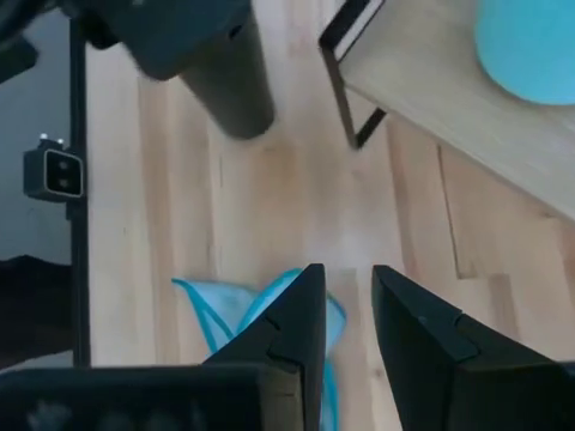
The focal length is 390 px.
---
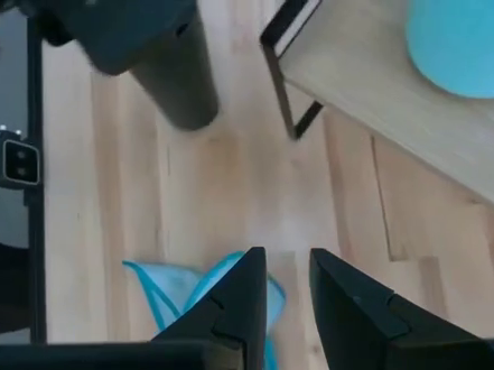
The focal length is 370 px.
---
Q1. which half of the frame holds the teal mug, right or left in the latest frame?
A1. right

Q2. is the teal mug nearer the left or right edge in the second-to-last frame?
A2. right

